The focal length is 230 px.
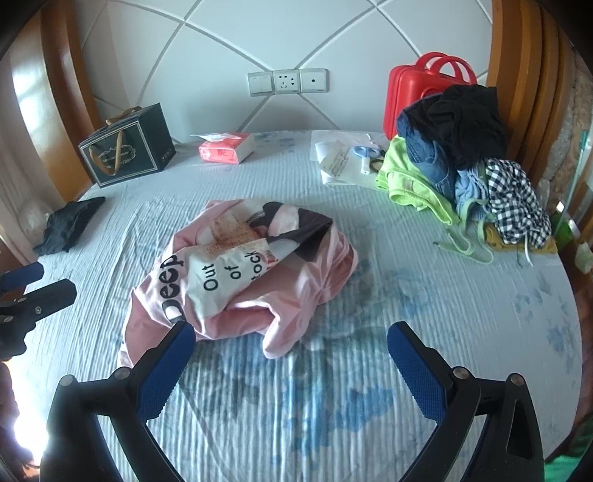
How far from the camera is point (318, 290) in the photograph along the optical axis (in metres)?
0.265

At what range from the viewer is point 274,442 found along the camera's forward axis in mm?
176

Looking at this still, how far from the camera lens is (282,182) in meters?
0.462

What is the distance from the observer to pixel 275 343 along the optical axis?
9.01 inches

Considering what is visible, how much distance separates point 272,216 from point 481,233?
38.2 centimetres

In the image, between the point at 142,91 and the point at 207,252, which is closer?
the point at 207,252

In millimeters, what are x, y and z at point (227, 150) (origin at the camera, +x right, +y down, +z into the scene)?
(-157, -211, 492)

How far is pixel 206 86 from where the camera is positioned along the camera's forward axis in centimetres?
62.0

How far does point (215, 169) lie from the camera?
1.704 feet

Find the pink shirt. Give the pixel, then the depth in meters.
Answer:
(240, 276), 0.247 meters

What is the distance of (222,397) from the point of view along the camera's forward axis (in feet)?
0.688

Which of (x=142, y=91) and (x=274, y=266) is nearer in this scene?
(x=274, y=266)

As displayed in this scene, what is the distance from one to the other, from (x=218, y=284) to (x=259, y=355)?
9.6 centimetres

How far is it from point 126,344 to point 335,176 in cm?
45.8

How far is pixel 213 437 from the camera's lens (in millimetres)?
176

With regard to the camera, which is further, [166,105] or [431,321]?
[166,105]

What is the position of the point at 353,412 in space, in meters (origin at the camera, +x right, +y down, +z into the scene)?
(0.063, 0.184, 0.197)

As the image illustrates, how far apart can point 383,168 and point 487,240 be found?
0.865 ft
